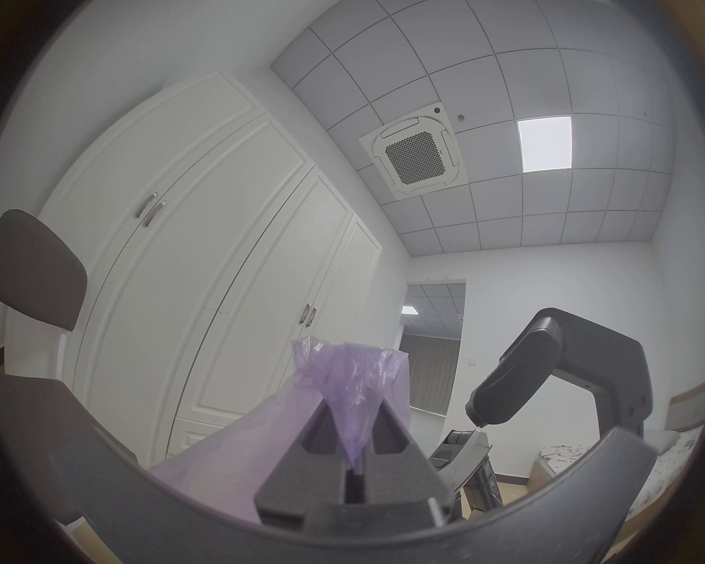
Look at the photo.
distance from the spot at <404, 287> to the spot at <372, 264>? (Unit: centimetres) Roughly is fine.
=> 181
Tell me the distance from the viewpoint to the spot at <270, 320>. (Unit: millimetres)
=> 781
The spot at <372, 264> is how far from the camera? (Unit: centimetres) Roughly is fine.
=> 137
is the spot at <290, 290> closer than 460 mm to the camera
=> No.
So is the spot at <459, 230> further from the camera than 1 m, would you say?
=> Yes.
